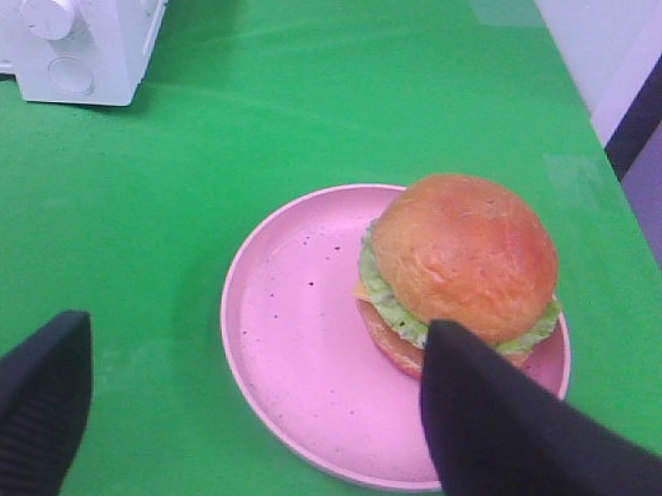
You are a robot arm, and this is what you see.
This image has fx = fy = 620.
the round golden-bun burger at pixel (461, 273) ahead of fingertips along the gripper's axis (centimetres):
18.4
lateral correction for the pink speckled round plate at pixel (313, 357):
right
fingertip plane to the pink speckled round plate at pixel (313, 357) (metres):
0.230
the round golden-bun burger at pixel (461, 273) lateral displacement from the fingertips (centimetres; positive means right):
10.6
